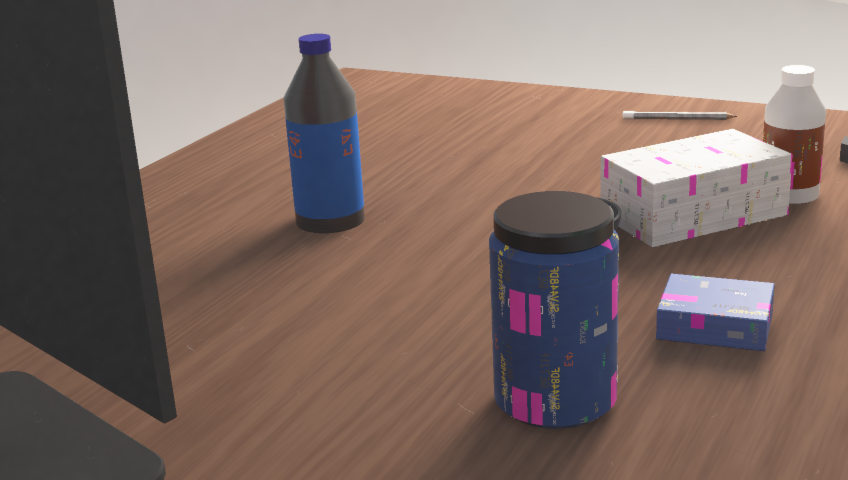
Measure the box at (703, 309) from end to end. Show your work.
Actual size ≈ 8.4 cm
Endpoints: (659, 305), (771, 317)
Apparent size = √((771 - 659)² + (317 - 305)²) = 113 px
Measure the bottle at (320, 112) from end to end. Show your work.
Actual size ≈ 19.1 cm
Endpoints: (314, 34), (330, 232)
Apparent size = √((330 - 314)² + (232 - 34)²) = 199 px
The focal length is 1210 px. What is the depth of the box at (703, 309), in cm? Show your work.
Depth = focal length · actual size / apparent size = 1210 · 8.4 / 113 = 89.9 cm
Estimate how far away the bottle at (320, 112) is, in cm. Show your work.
Depth = focal length · actual size / apparent size = 1210 · 19.1 / 199 = 116.1 cm
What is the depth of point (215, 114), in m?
3.91
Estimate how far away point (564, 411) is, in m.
0.82
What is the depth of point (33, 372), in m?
0.95
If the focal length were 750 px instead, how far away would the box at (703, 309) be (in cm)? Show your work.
Depth = focal length · actual size / apparent size = 750 · 8.4 / 113 = 55.8 cm
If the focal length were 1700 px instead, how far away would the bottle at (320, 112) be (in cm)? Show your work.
Depth = focal length · actual size / apparent size = 1700 · 19.1 / 199 = 163.2 cm
